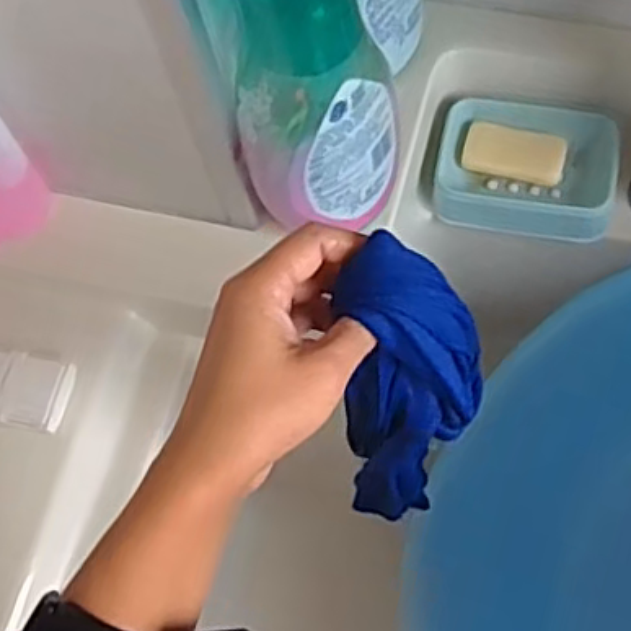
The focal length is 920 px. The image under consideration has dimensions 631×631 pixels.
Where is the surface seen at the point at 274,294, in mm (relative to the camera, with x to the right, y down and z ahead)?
(-16, -8, 382)

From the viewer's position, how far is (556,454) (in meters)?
0.70

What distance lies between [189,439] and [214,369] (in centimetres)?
3.0

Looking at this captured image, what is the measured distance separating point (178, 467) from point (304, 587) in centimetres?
36.3

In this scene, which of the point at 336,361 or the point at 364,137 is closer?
the point at 336,361

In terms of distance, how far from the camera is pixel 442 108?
676 millimetres

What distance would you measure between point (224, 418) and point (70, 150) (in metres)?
0.47

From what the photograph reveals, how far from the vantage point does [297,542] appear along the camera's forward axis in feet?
2.31

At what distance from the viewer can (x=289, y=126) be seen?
0.50 metres

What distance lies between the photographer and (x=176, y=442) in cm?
37.4

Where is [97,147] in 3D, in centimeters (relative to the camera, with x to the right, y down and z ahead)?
(-17.5, -13.4, 78.1)

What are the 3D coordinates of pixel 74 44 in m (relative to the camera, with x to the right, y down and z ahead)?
(-0.180, -0.203, 0.739)

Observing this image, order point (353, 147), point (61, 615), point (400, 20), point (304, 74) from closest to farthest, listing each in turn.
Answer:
point (61, 615) < point (304, 74) < point (353, 147) < point (400, 20)

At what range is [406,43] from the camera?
639 millimetres

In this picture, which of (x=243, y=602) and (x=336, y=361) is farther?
(x=243, y=602)

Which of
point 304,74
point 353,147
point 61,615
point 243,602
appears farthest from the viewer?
point 243,602

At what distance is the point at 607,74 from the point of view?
25.70 inches

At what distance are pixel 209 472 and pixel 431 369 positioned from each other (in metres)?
0.11

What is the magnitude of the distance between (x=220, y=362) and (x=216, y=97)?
0.19m

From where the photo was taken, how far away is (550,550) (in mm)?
681

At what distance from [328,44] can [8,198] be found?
9.19 inches

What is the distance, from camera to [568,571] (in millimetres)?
665
